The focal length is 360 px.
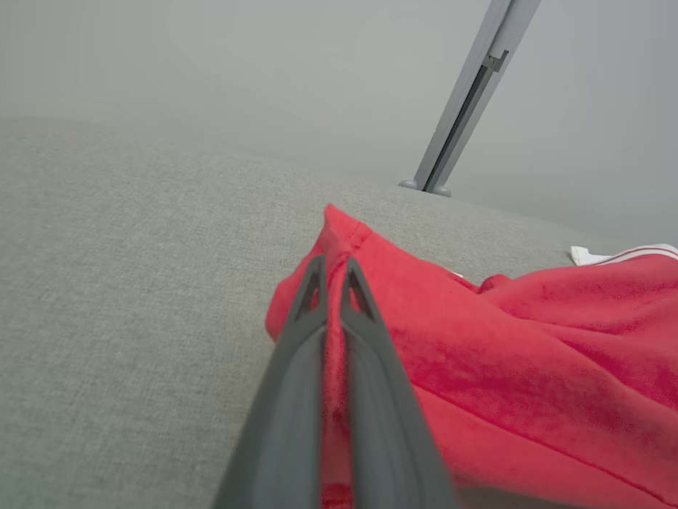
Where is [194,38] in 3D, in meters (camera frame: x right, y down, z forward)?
(-0.224, -0.335, 0.532)

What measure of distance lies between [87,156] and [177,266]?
0.173 m

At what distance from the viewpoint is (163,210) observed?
264 mm

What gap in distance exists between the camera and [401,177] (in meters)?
0.703

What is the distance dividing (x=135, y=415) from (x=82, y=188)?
19.5 cm

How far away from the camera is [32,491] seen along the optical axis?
0.128 meters

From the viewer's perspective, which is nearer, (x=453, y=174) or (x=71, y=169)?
(x=71, y=169)

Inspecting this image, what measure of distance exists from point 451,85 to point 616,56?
28.3 cm

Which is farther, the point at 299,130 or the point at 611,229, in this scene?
the point at 611,229

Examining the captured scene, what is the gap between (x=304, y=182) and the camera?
349mm

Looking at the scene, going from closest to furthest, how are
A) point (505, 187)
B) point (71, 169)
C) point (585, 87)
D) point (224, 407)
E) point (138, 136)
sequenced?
point (224, 407) → point (71, 169) → point (138, 136) → point (585, 87) → point (505, 187)

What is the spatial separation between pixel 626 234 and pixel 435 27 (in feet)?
2.100

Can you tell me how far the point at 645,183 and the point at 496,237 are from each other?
0.622m

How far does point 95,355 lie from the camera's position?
0.171 meters

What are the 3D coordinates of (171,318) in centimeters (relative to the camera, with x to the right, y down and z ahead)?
(-9.2, 3.5, 19.5)

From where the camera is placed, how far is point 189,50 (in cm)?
54.3

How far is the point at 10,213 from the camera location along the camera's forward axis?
0.230 m

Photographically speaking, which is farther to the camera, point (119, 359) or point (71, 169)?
point (71, 169)

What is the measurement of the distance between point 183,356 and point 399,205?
9.80 inches

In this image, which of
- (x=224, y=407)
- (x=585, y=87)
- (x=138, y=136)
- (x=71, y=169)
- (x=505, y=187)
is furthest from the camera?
(x=505, y=187)

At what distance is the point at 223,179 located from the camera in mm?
321

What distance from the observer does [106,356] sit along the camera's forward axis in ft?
0.563

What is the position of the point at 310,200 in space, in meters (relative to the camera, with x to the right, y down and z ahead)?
(-0.025, -0.049, 0.322)
